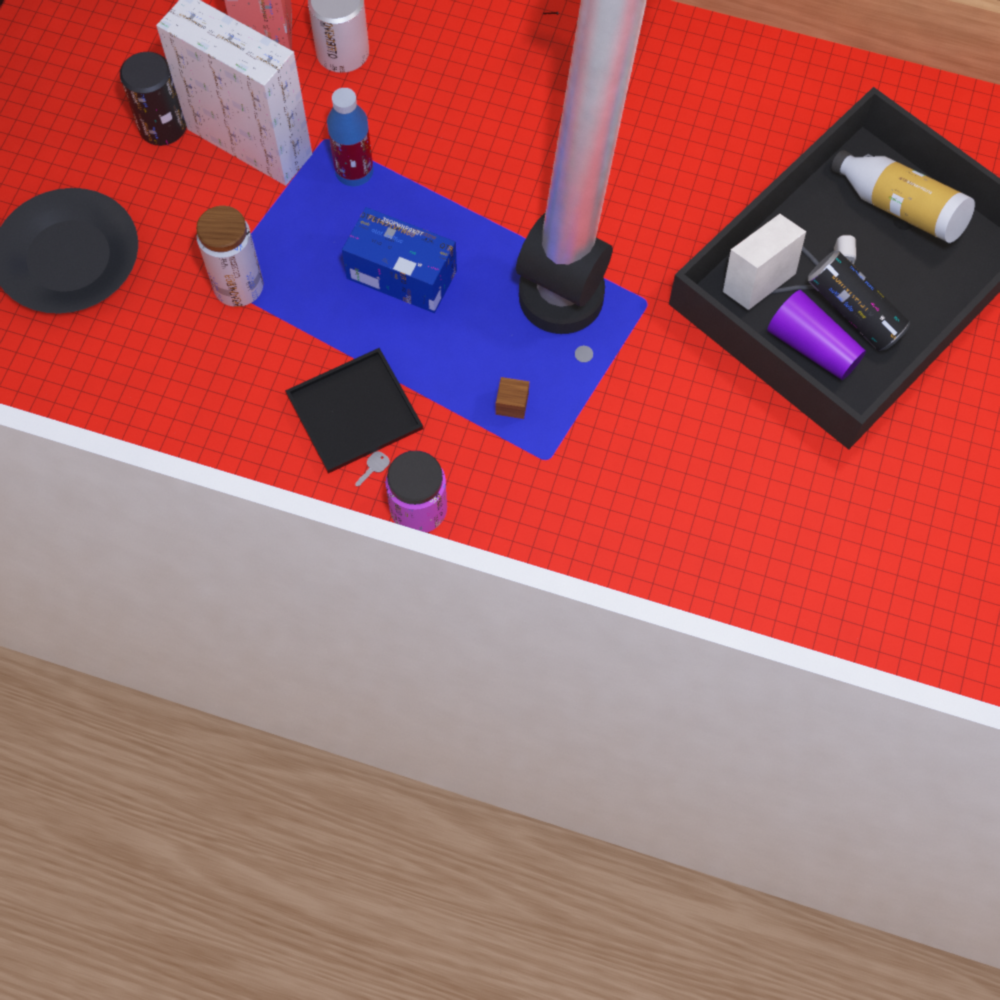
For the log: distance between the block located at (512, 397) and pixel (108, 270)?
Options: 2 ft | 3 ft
2 ft
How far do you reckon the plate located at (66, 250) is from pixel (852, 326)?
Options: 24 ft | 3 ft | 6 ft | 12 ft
3 ft
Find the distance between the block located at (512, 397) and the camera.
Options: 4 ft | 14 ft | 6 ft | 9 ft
6 ft
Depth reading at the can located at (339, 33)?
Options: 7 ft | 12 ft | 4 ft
7 ft
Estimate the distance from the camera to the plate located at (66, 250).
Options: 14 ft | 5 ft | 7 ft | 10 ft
7 ft
